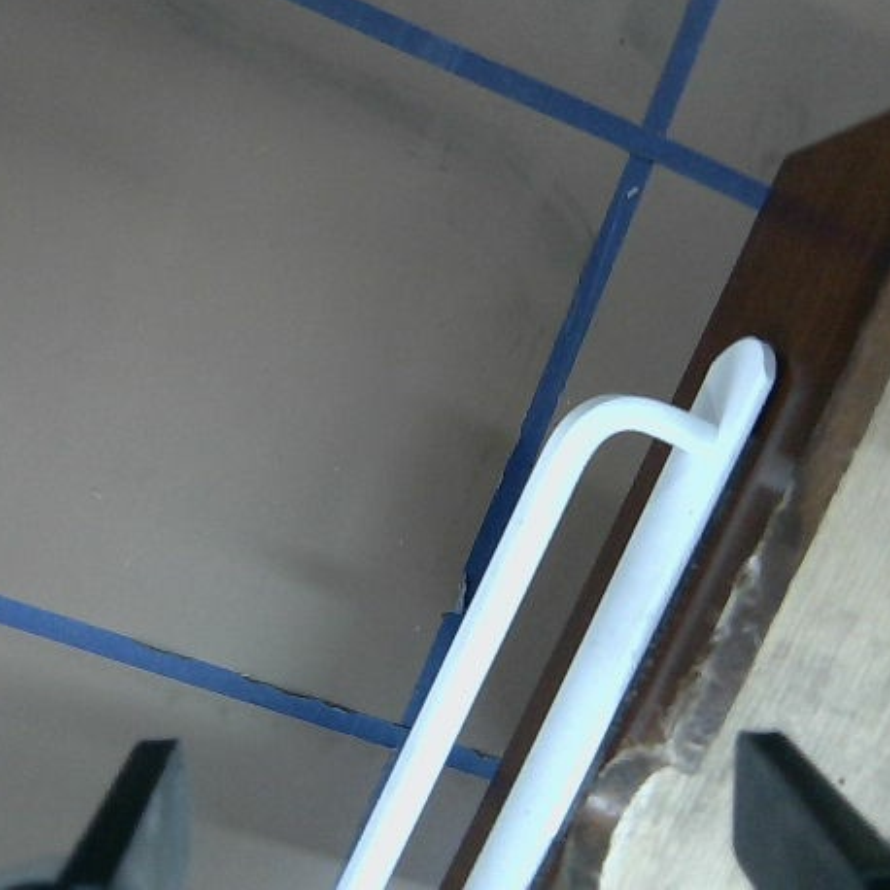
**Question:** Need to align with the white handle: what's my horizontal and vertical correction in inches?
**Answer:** 2.2 inches right; 2.1 inches up

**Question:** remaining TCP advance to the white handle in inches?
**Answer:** roughly 1.5 inches

